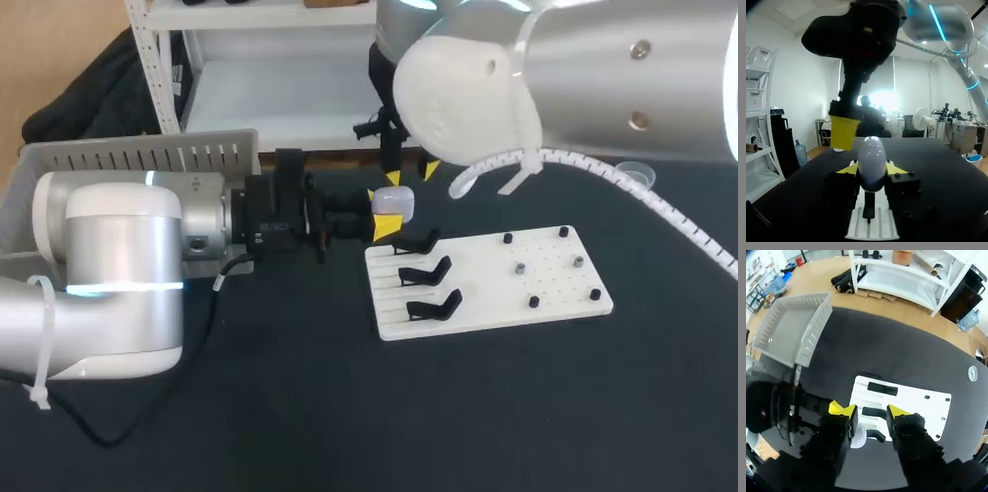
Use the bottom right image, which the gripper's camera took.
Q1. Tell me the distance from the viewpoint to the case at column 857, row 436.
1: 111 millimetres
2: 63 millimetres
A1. 1

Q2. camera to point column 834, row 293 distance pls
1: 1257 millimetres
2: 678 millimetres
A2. 1

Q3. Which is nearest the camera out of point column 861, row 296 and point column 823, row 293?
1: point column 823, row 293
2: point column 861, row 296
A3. 1

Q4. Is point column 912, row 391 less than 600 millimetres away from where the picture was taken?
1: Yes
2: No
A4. 1

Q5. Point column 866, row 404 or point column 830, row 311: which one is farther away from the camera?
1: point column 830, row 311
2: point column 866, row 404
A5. 1

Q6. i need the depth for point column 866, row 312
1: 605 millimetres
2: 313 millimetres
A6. 2

